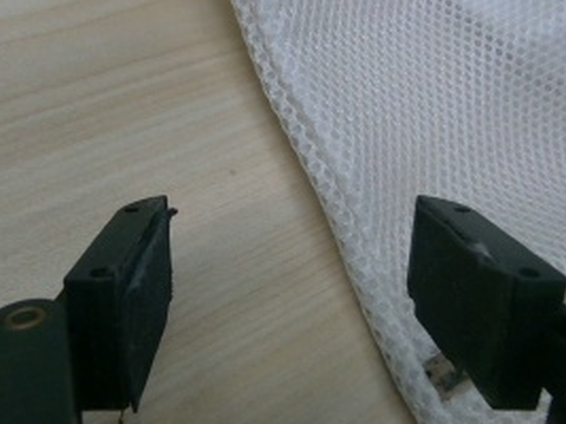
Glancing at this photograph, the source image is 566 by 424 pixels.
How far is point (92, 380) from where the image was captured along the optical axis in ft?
0.228

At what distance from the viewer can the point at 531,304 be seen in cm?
6.8

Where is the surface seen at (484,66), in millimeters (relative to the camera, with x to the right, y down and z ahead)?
(78, -57, 182)

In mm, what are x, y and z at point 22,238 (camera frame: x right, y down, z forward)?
(-67, 7, 114)

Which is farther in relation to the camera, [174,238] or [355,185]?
[355,185]

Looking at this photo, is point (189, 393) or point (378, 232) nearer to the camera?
point (189, 393)

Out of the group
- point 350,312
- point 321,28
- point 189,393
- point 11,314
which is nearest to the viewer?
point 11,314

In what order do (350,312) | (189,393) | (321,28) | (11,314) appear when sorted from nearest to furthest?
(11,314) < (189,393) < (350,312) < (321,28)

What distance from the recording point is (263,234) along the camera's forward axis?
13.5 cm

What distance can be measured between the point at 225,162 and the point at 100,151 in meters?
0.037

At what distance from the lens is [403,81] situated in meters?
0.171

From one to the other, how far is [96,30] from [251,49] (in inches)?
2.01

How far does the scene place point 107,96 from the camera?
134 millimetres

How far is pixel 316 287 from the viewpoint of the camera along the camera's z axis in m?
0.135

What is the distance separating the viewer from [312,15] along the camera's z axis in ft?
0.550

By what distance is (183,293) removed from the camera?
12.2 centimetres

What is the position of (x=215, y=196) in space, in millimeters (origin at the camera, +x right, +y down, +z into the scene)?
(-20, -5, 134)

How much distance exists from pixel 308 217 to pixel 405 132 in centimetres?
5.2

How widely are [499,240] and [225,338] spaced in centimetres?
7.2

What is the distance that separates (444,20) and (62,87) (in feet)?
0.471

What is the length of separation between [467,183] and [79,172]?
12.8cm

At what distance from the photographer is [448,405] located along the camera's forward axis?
12.2 cm
